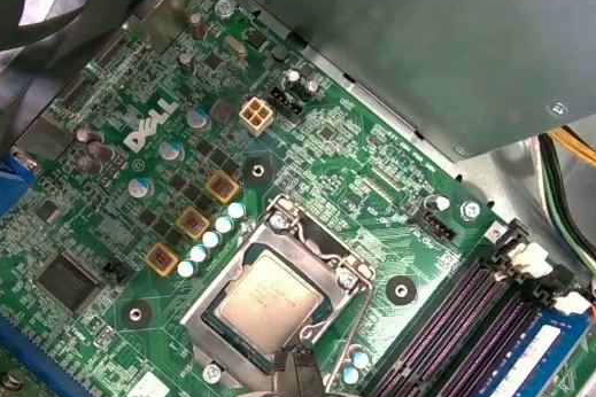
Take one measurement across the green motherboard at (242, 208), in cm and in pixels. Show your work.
Real size ≈ 16.1 cm
Endpoints: (90, 391), (342, 89)
Apparent size = √((342 - 90)² + (391 - 89)²) = 393 px
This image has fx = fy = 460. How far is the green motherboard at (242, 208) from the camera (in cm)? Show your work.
Depth = focal length · real size / apparent size = 460 · 16.1 / 393 = 18.8 cm
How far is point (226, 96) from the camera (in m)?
0.192
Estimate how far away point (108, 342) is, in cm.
18.2
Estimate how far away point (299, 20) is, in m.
0.190
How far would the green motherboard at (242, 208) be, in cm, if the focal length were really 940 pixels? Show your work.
Depth = focal length · real size / apparent size = 940 · 16.1 / 393 = 38.5 cm
